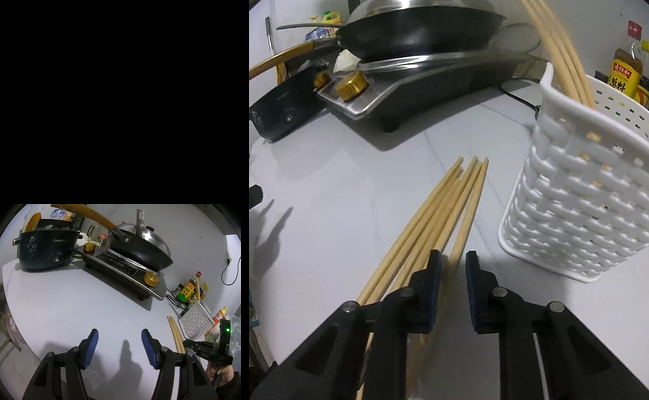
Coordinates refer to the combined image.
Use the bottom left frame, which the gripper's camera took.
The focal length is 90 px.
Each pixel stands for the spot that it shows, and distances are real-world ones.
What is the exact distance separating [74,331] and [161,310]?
0.293 m

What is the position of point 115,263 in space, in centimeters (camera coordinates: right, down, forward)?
(-1.0, -12.4, 24.7)

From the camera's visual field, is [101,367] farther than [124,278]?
No

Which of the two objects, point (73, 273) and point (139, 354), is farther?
point (73, 273)

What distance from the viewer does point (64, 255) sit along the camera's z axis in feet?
0.707

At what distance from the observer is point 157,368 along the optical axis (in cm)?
6.2

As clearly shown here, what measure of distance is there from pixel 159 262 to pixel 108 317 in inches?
10.25

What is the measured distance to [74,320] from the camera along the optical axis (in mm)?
145

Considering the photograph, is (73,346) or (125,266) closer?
(73,346)

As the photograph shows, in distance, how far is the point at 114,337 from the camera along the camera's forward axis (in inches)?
6.20

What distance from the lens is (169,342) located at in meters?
0.206

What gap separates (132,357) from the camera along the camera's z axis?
14.0cm

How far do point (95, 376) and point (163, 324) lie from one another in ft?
0.752

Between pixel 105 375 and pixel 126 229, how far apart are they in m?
0.384

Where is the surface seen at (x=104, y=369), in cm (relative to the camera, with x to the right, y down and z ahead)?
(-2.1, 8.8, 10.9)

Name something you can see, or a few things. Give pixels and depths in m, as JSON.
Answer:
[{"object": "black wok", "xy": [143, 253], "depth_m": 0.254}, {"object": "steel-topped induction cooker", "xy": [124, 270], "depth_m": 0.238}]

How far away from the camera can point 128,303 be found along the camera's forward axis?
0.252 metres

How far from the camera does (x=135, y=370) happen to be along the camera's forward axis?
0.123 metres
